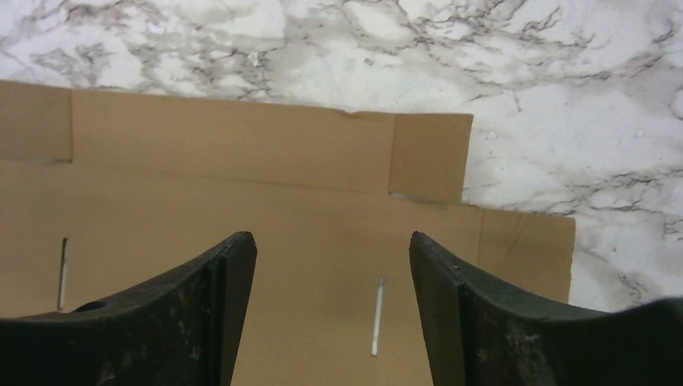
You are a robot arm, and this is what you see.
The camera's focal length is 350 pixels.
- In this image, which is closer: the surface at column 399, row 253 or the surface at column 203, row 328?
= surface at column 203, row 328
- In this image, which is closer: the sheet at column 242, row 193 or the surface at column 91, row 316?
= surface at column 91, row 316
- In this image, which is closer: the surface at column 187, row 205 or the surface at column 213, row 320?
= surface at column 213, row 320
- what is distance between the surface at column 213, row 320 and the surface at column 333, row 18
Answer in m.
= 0.242
- What's the length of the vector from the surface at column 203, row 328 to the sheet at column 242, row 193? Answer in m.
= 0.185
- Is the surface at column 319, row 187 at less than 0.56 m from the camera? Yes or no?
= Yes.
